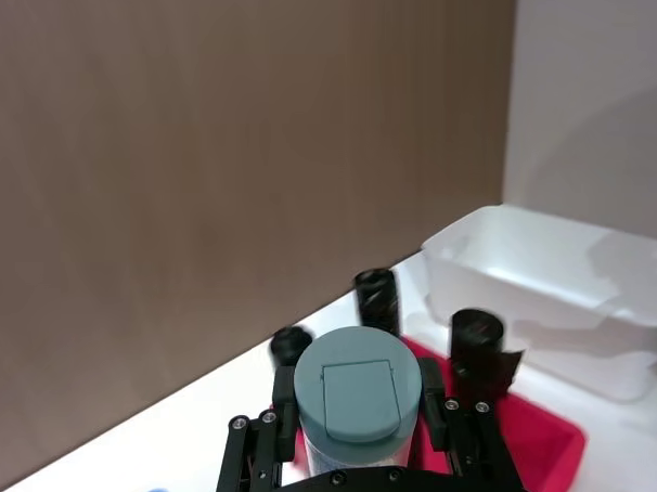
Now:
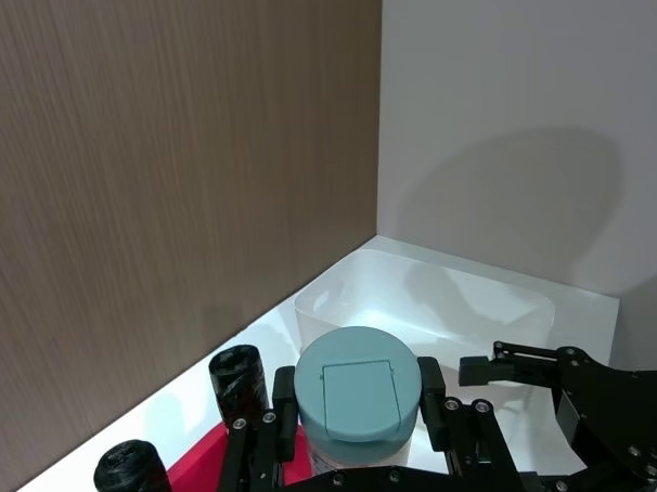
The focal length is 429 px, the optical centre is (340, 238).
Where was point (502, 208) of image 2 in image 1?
[646, 170]
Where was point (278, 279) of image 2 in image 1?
[404, 235]
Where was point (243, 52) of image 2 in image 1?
[381, 18]
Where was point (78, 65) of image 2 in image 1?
[253, 33]
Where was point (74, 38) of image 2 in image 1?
[251, 10]
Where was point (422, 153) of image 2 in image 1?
[554, 115]
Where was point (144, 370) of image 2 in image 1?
[290, 300]
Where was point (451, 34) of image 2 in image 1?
out of view
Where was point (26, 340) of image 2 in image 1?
[209, 258]
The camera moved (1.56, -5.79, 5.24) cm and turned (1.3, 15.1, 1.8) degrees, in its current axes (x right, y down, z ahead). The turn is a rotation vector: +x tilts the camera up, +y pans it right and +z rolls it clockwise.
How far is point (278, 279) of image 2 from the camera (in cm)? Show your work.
Same point in image 1: (404, 235)
Lens distortion: small
Corrected for the turn = (404, 235) rotated by (-1.3, -15.1, -1.8) degrees = (290, 245)
Parallax in y = 245 - 279 = -34 px
Pixels from centre = 245 - 238 = 7 px
Depth = (focal length * move down - pixels from centre * move ahead) / parallax = (429 * (-5.79) - 7 * 5.24) / (-34) = (-2483.91 - 36.68) / (-34) = -2520.59 / (-34) = 74.1 cm
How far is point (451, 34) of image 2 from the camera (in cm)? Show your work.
Same point in image 1: out of view, so can't triangulate
Depth by eye ~ 73.1 cm
